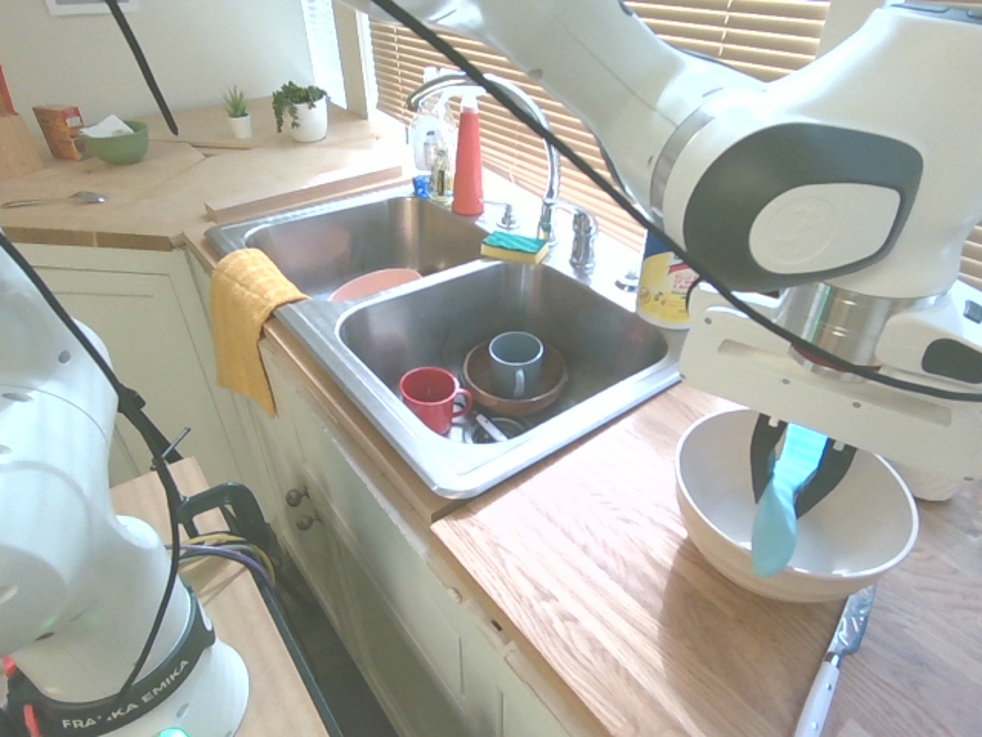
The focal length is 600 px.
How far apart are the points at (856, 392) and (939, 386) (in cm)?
4.9
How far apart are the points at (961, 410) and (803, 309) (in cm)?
10.7
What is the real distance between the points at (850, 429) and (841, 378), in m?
0.037
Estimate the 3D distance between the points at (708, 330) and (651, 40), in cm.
19.1
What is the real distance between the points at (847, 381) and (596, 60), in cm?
25.2
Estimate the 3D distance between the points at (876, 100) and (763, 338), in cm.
17.0
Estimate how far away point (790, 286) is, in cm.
29.8
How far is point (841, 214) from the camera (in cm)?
27.1
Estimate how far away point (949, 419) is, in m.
0.357
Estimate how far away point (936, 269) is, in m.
0.312
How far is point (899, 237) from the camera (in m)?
0.286
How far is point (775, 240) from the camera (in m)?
0.278
